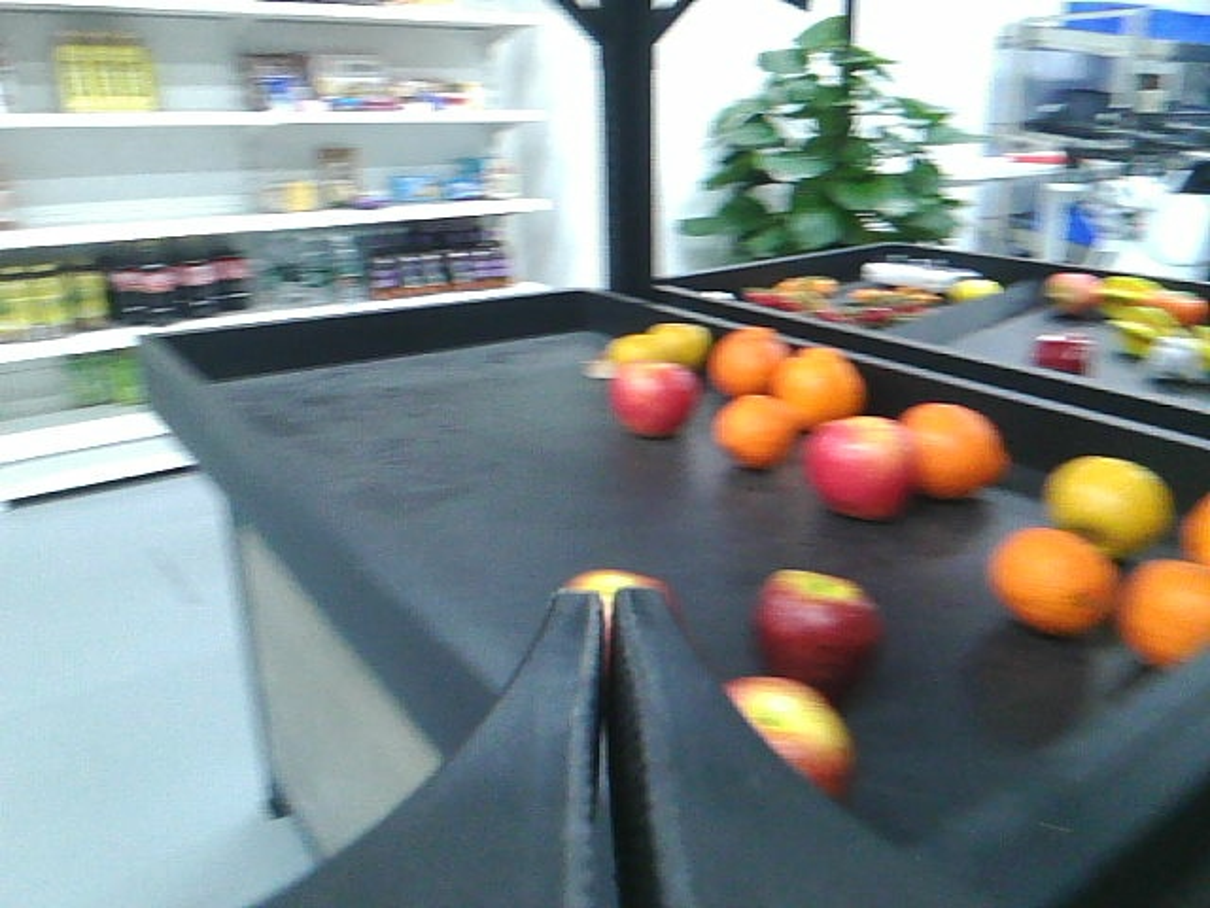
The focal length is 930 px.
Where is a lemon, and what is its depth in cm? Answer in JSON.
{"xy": [1106, 500], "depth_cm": 75.8}
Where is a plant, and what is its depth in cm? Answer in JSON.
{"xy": [825, 161], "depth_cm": 282.2}
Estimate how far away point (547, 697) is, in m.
0.088
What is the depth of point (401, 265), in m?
3.142
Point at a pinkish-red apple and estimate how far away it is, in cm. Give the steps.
Position in the image: (855, 454)
Edge pixels: (804, 468), (912, 468)
Apparent size = 912 - 804 = 108 px
True size ≈ 9.4 cm
Depth = focal length · true size / apparent size = 930 · 9.4 / 108 = 80.9 cm
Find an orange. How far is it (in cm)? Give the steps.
Position in the image: (1052, 577)
Edge pixels: (1017, 616), (1090, 543)
Apparent size = √((1090 - 1017)² + (616 - 543)²) = 103 px
True size ≈ 7.2 cm
Depth = focal length · true size / apparent size = 930 · 7.2 / 103 = 65.0 cm
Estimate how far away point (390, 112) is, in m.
2.930
